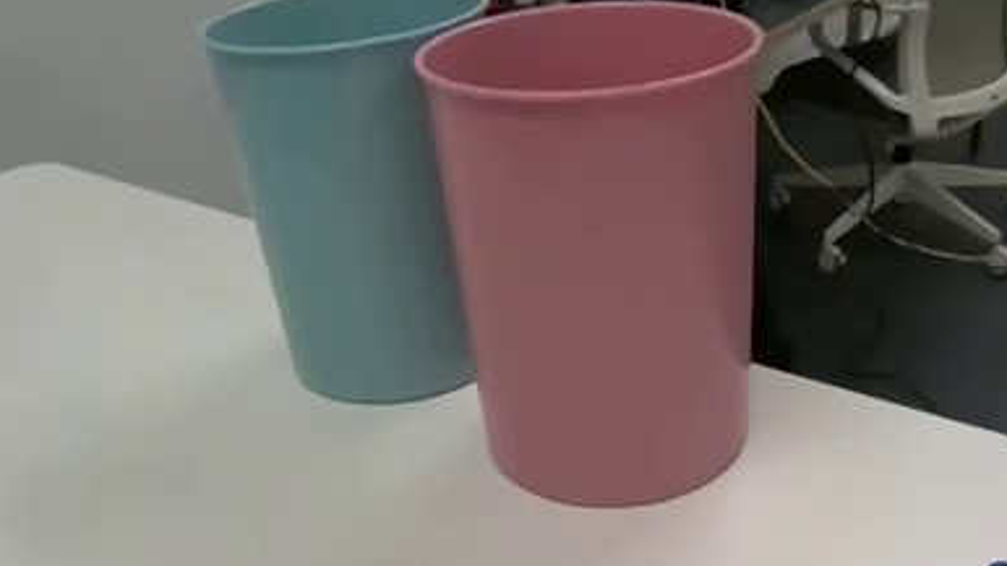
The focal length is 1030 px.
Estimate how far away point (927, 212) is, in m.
2.833
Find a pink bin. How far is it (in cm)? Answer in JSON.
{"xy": [606, 283], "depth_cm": 46.3}
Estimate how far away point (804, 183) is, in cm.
301.9
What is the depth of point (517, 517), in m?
0.529
